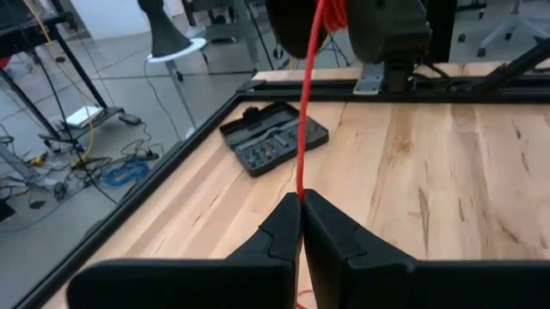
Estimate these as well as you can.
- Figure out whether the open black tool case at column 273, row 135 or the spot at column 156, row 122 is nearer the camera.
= open black tool case at column 273, row 135
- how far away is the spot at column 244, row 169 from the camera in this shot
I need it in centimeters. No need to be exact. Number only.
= 49
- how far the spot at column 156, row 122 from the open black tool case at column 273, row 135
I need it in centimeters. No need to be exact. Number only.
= 227
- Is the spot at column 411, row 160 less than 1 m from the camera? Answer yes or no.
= Yes.
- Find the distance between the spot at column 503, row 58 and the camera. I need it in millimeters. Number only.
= 2020
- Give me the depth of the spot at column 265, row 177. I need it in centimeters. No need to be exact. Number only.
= 46
